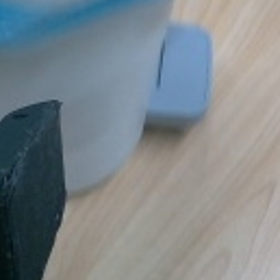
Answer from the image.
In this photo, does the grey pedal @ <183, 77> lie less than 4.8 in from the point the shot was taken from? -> no
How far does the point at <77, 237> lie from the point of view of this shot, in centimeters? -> approx. 23.1 cm
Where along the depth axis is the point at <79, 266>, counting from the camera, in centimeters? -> approx. 22.3 cm
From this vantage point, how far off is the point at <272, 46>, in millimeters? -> approx. 320 mm
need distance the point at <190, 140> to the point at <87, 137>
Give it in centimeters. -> approx. 8.2 cm
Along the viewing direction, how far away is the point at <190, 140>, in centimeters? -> approx. 26.9 cm
